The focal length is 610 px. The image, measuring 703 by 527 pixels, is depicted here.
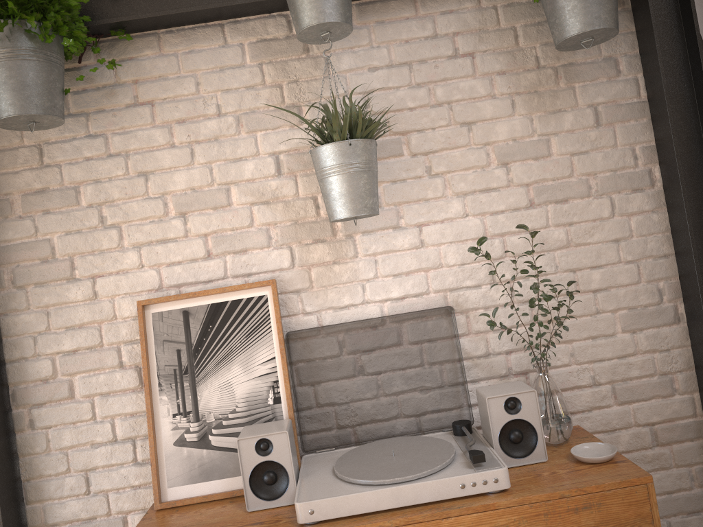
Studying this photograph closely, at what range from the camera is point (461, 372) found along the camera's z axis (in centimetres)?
183

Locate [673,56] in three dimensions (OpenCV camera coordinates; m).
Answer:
(0.99, -0.55, 1.86)

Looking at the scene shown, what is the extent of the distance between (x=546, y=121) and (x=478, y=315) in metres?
0.65

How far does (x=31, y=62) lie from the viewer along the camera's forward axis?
1603 mm

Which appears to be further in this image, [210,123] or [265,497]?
[210,123]

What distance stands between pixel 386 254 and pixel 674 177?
2.92ft

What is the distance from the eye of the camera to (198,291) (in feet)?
5.87

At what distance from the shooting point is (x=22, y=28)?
1.59 metres

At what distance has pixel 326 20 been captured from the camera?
163 cm

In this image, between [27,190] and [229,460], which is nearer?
[229,460]

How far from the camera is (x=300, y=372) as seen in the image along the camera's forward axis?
1.82 m

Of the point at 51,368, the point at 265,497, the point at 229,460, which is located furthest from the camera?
the point at 51,368

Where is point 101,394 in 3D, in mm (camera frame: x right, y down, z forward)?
(-750, 472, 1823)

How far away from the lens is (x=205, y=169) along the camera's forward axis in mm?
1856

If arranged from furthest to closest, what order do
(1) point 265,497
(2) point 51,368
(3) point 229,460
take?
(2) point 51,368 > (3) point 229,460 > (1) point 265,497

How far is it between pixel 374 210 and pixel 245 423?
2.33 ft

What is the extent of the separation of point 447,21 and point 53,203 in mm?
1331

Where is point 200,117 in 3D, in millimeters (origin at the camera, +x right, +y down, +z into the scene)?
(-464, -368, 1863)

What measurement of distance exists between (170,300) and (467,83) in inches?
44.0

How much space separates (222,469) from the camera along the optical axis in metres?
1.70

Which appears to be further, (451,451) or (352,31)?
(352,31)

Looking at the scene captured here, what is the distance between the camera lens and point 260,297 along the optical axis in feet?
5.92

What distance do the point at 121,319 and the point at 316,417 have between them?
2.15ft
